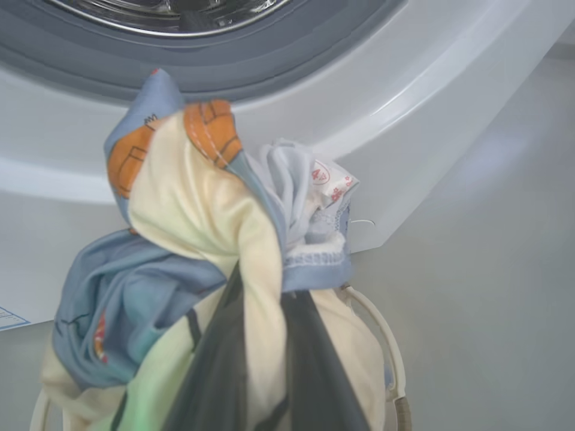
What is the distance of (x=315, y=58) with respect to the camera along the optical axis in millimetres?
195

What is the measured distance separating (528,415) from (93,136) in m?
0.612

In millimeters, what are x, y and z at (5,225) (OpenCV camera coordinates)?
(-203, 8, 195)

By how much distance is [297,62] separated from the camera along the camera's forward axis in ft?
0.643

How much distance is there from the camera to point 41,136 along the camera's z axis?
0.559 ft

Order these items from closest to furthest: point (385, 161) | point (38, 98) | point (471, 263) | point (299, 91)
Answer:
1. point (38, 98)
2. point (299, 91)
3. point (385, 161)
4. point (471, 263)

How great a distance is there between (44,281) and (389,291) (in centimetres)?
45.7

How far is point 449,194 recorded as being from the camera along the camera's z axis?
646mm

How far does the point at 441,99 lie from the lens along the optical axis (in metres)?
0.241

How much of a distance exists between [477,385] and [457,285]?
0.154m

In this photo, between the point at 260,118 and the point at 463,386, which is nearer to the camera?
the point at 260,118

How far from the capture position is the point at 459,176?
69.0 centimetres

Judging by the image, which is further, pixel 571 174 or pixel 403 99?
pixel 571 174

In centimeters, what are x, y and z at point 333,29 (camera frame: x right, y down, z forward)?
(3.0, -12.2, 18.8)

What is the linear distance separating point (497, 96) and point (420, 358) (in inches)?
13.96

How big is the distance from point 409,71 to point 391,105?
28 millimetres

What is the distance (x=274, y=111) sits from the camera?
0.218 meters

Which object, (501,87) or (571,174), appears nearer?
(501,87)

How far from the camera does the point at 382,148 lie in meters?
0.268

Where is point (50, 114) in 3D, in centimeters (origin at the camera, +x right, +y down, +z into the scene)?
(-14.1, -6.0, 16.2)

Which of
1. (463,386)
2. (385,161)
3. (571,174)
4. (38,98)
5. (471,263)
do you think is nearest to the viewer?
(38,98)

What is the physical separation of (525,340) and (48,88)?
66.6 centimetres

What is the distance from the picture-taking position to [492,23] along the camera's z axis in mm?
204
